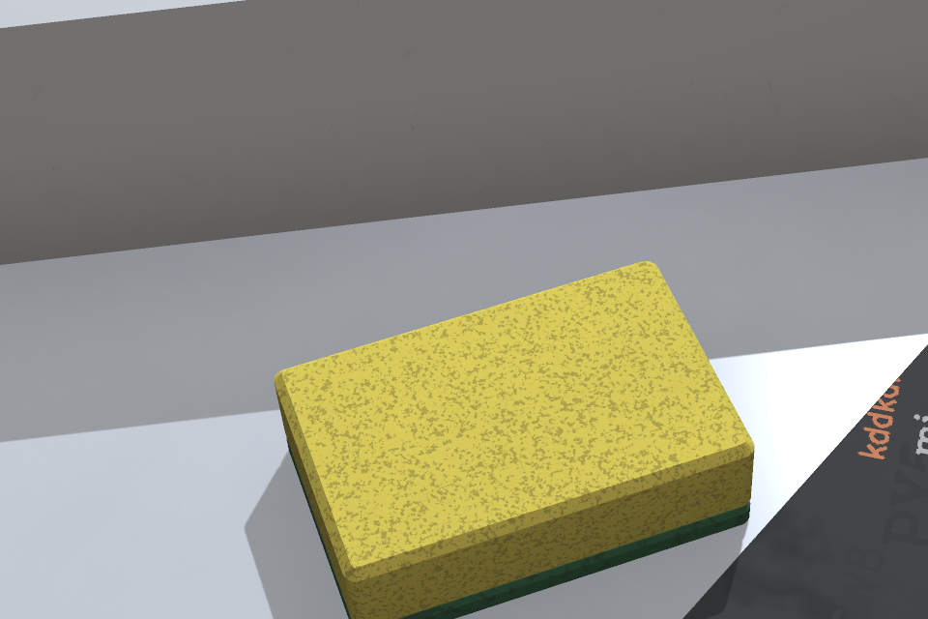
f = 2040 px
Does the camera see the spot at pixel column 416, row 531 at a greater distance than the spot at pixel column 613, row 164? Yes or no? No
Does the camera see the sponge at pixel column 515, row 448 at a greater distance than the spot at pixel column 24, row 196? Yes or no? No
I'd like to know the distance between the sponge at pixel column 515, row 448 and the spot at pixel column 542, row 301. I need it in centimeters. Leave out the unit. 4.0
What is the depth value of the spot at pixel column 31, row 548 in centimeters? Leave out the unit. 44.8
What depth does the camera see the spot at pixel column 740, row 532 at in centimeters? Leave out the unit. 43.8
Let me know the depth of the spot at pixel column 825, row 8. I need it in centimeters. Leave out the unit. 46.5
